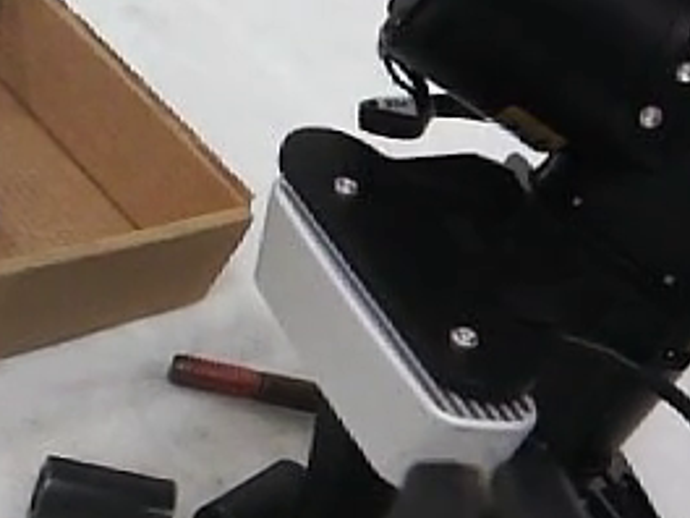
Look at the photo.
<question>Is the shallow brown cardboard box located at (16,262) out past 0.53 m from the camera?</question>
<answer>no</answer>
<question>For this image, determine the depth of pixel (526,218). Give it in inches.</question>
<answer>Approximately 11.1 in.</answer>
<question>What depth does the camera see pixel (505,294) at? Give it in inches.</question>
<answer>10.5 in from the camera.</answer>
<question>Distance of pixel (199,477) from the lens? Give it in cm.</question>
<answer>Its depth is about 38.1 cm.</answer>
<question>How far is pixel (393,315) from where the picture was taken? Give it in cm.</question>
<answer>About 24.1 cm.</answer>
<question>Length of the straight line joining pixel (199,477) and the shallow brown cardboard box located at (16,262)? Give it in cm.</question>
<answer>Roughly 8.1 cm in a straight line.</answer>
